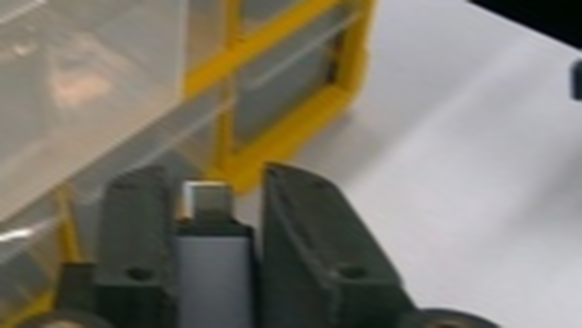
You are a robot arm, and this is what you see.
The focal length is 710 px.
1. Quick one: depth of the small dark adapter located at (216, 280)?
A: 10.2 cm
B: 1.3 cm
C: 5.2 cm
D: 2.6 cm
A
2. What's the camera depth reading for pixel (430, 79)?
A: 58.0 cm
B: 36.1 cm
A
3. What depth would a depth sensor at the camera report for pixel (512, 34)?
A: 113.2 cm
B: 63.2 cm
B
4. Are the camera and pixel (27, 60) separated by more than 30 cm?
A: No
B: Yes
A
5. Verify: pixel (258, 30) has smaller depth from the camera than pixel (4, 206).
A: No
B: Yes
A
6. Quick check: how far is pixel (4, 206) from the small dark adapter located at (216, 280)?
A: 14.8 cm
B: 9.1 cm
B
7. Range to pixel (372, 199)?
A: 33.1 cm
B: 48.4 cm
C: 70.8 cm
B
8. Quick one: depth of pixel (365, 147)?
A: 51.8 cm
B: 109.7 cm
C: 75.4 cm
A
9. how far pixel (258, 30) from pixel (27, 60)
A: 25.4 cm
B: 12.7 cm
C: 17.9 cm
A
